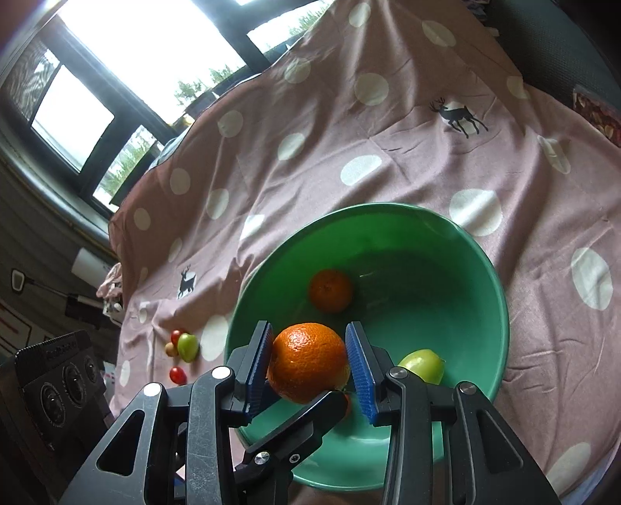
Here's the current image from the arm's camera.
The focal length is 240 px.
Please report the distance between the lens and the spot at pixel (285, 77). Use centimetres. 41.3 cm
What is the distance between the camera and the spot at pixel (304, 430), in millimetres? 85 mm
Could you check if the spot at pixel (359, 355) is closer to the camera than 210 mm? Yes
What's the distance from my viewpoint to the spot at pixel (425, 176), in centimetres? 26.4 cm
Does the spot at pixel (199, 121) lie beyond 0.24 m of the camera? Yes
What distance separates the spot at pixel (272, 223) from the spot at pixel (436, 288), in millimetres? 257 mm
